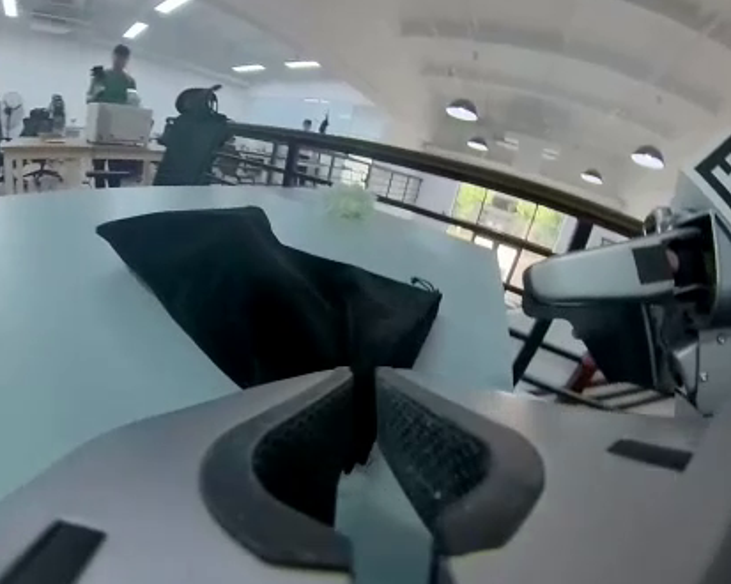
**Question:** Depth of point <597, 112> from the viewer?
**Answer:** 3.32 m.

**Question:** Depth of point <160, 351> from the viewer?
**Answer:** 0.16 m.

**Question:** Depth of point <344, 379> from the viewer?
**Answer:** 0.10 m.

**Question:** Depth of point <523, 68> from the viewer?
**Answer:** 3.17 m.

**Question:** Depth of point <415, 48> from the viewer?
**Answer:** 3.63 m.

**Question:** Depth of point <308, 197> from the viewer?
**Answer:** 0.84 m.

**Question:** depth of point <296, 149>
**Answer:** 1.26 m.

